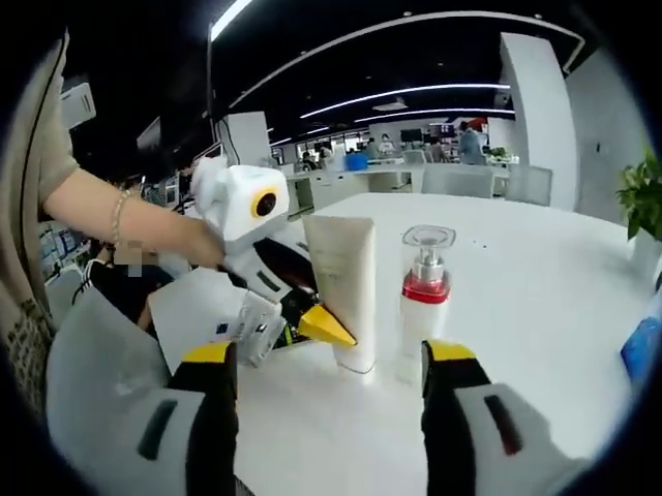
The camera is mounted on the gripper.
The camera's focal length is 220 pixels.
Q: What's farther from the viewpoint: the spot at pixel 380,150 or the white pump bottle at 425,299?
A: The farther one is the spot at pixel 380,150.
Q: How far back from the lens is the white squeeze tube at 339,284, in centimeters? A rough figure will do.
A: Maybe 15 cm.
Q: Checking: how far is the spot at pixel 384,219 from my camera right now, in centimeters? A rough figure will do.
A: I'd say 72 cm.
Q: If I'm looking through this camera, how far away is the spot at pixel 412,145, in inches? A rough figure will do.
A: About 184 in.
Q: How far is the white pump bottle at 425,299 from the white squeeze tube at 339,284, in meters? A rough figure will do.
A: It's about 0.07 m.
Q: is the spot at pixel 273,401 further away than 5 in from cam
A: Yes
